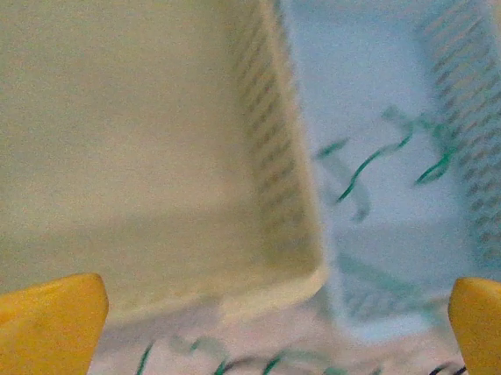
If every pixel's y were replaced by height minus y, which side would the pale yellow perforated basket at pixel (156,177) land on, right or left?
left
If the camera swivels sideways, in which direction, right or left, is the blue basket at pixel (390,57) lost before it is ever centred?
left
